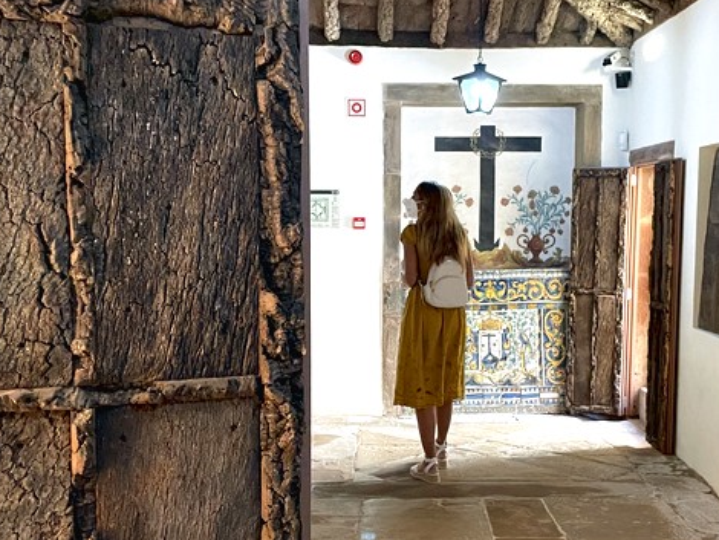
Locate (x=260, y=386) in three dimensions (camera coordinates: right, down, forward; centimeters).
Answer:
(-15, 18, 145)

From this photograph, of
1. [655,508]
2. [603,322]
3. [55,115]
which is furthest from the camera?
[603,322]

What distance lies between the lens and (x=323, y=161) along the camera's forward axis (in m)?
7.64

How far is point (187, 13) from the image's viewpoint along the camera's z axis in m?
1.40

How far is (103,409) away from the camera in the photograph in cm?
138

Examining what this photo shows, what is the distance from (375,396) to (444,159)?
6.85ft

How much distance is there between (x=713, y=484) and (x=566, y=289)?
275 cm

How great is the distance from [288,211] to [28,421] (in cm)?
47

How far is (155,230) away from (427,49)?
6.57 m

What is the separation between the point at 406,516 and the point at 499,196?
3782 mm

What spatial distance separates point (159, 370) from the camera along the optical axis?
1405 mm

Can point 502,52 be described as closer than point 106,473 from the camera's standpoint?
No

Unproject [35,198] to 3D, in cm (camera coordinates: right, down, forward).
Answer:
(-44, -10, 134)

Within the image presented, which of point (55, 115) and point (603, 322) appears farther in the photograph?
point (603, 322)

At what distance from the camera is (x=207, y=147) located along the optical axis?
141 cm

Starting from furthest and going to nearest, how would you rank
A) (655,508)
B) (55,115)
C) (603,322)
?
(603,322) > (655,508) > (55,115)

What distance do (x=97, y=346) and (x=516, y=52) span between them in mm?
6769

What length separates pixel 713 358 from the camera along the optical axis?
5.39 metres

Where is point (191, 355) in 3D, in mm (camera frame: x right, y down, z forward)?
(-245, 127, 1417)

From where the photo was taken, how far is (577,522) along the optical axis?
4.84 m

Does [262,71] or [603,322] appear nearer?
[262,71]

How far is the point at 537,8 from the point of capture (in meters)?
7.49

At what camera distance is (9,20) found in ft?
4.37
